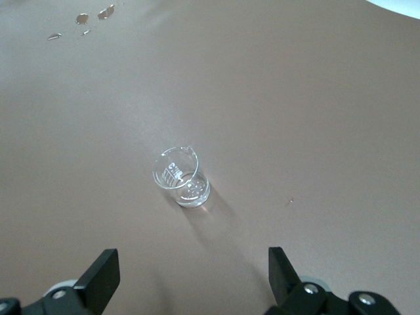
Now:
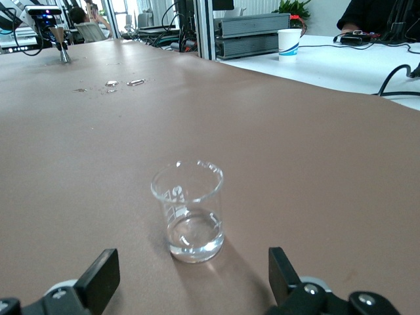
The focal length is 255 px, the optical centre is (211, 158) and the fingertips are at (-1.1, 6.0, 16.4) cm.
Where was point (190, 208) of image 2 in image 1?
[183, 174]
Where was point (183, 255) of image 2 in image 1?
[186, 204]
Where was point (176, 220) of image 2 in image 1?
[176, 180]
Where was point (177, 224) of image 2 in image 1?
[177, 184]
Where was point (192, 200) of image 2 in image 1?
[184, 171]
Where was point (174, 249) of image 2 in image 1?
[179, 202]
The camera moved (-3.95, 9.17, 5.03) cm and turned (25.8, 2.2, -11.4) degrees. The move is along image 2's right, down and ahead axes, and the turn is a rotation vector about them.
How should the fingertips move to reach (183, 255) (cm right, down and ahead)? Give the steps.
Same point in image 1: (186, 204)
Lens distortion: small
Corrected for the turn = (186, 204) rotated by (-25.8, -2.2, 11.4) degrees = (146, 334)
Parallax in y = 334 - 255 = 79 px
Pixels from centre = 334 - 158 = 176 px
Depth = (focal length × move down - pixels from centre × move ahead) / parallax = (255 × 9.17 - 176 × 5.03) / 79 = (2338.35 - 885.28) / 79 = 1453.07 / 79 = 18.4 cm
Right of the camera = (x - centre x) × depth / focal length = (183 - 211) × 18.4 / 255 = -2.0 cm
Down from the camera = (y - centre y) × depth / focal length = (255 - 158) × 18.4 / 255 = 7.0 cm
Offset = (right, down, depth) - fingertips = (-2.0, 7.0, 18.4) - (-1.1, 6.0, 16.4) = (-0.9, 1.0, 2.0) cm
Between the fingers? no
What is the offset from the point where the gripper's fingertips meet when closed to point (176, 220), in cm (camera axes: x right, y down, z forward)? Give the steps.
Same point in image 1: (176, 180)
Lens distortion: small
Corrected for the turn = (176, 180) rotated by (-25.8, -2.2, 11.4) degrees = (143, 299)
Parallax in y = 299 - 220 = 79 px
Pixels from centre = 299 - 158 = 141 px
Depth = (focal length × move down - pixels from centre × move ahead) / parallax = (255 × 9.17 - 141 × 5.03) / 79 = (2338.35 - 709.23) / 79 = 1629.12 / 79 = 20.6 cm
Right of the camera = (x - centre x) × depth / focal length = (176 - 211) × 20.6 / 255 = -2.8 cm
Down from the camera = (y - centre y) × depth / focal length = (220 - 158) × 20.6 / 255 = 5.0 cm
Offset = (right, down, depth) - fingertips = (-2.8, 5.0, 20.6) - (-1.1, 6.0, 16.4) = (-1.7, -1.0, 4.2) cm
Between the fingers? no
